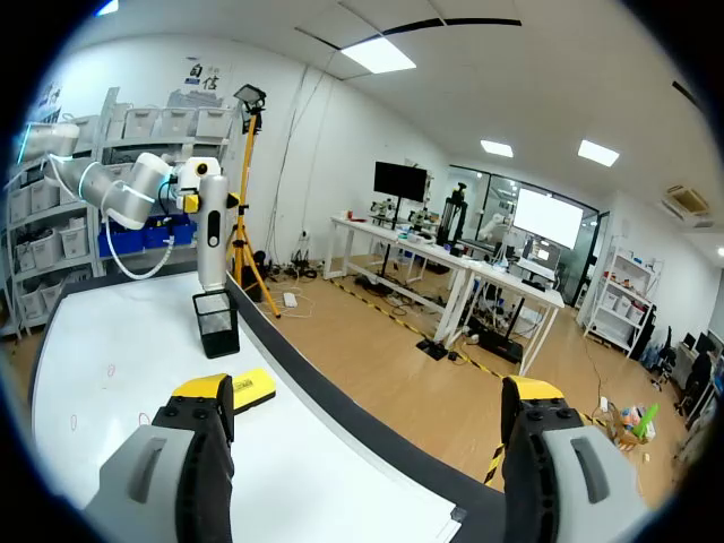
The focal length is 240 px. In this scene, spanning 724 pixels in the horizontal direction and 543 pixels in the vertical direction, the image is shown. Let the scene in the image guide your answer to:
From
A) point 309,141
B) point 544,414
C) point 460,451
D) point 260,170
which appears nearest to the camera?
point 544,414

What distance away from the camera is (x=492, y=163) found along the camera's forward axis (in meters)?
4.65

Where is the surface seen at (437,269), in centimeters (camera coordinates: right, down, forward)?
(123.3, -12.6, 413.4)

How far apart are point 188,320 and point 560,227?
89.17 inches

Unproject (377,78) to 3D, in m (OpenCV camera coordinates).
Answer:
(0.120, -2.573, 2.305)

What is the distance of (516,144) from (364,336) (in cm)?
406.2

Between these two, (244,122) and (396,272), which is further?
(396,272)

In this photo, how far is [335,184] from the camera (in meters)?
3.06

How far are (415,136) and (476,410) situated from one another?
449.1 cm

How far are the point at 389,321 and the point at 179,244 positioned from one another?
6.305 feet

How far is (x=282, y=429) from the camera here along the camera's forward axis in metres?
0.27

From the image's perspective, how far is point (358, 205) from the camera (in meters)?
3.51

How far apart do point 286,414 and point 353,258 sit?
3.48m

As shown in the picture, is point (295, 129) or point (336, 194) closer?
point (295, 129)

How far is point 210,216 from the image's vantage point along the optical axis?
294 mm

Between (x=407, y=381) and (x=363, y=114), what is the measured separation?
3407mm

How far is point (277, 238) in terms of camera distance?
268.3 centimetres

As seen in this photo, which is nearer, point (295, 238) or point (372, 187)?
point (295, 238)

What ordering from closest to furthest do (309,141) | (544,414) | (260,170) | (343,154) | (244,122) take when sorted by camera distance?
(544,414)
(244,122)
(260,170)
(309,141)
(343,154)

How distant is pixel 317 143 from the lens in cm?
259.1

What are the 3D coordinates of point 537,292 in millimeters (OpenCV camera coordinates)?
(1226, 113, 1404)

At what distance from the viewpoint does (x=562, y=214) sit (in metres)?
1.40

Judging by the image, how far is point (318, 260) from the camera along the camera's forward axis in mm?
3296
